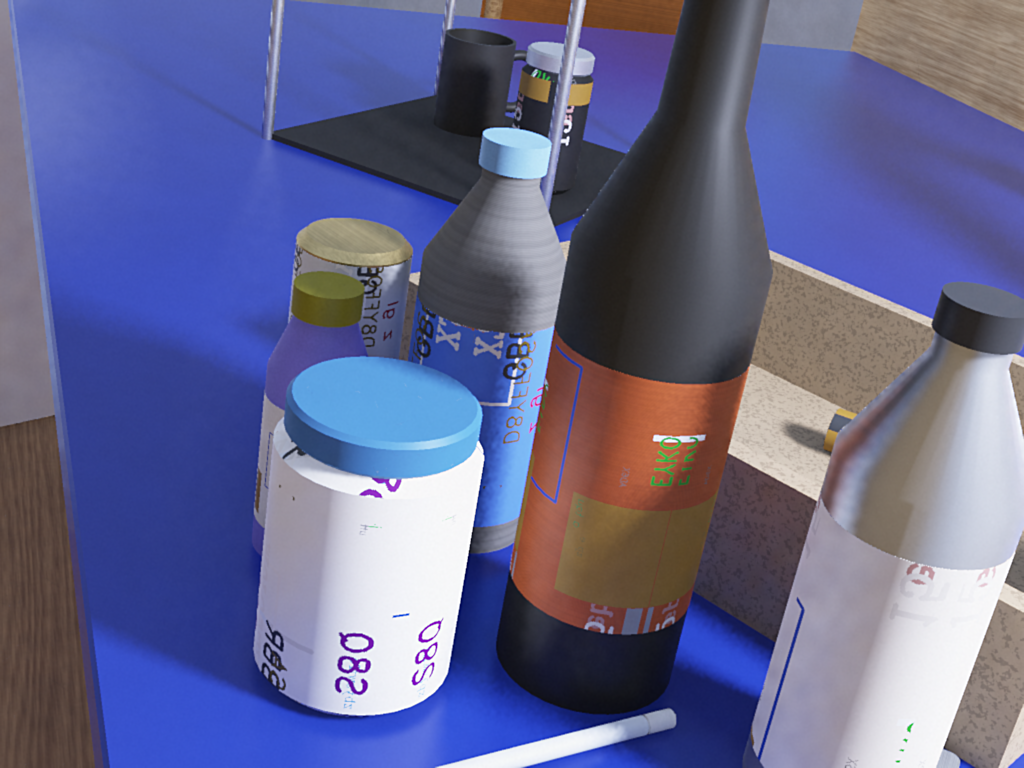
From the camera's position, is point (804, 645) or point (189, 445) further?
point (189, 445)

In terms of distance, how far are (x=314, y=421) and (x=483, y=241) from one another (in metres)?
0.143

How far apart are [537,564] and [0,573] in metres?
1.261

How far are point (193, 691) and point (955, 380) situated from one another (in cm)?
30.4

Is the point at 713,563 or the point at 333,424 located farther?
the point at 713,563

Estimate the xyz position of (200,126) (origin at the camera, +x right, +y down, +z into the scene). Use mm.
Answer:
(-270, -223, 1196)

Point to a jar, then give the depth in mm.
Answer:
(366, 534), 491 mm

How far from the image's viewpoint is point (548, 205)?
3.501ft

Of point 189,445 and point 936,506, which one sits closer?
point 936,506

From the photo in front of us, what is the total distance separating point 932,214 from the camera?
1.309 metres

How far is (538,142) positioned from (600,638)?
213 mm

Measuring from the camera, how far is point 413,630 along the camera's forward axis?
20.37 inches

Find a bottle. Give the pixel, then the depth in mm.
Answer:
[903, 555], 460 mm

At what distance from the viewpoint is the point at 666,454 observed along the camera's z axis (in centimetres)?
50.8

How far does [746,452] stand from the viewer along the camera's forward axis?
0.624 meters

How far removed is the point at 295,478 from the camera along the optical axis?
49.4 cm

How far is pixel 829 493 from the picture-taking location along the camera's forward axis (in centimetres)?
48.2

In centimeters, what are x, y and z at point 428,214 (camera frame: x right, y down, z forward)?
(-6.5, -13.3, 108.1)

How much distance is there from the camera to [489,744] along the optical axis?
0.532 m
